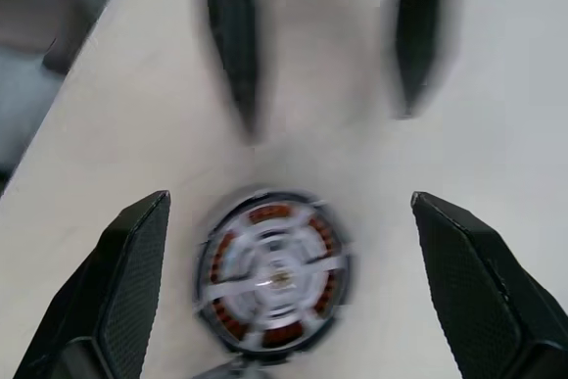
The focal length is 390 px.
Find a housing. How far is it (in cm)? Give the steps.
Pixel: (272, 277)
Endpoints: (208, 327), (337, 226)
Span in the image = sqrt((337 - 208)^2 + (327 - 226)^2) = 164 px
True span ≈ 7.8 cm
Depth = focal length * true span / span in the image = 390 * 7.8 / 164 = 18.5 cm
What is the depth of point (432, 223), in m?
0.092
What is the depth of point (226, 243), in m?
0.184
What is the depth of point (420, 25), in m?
0.143
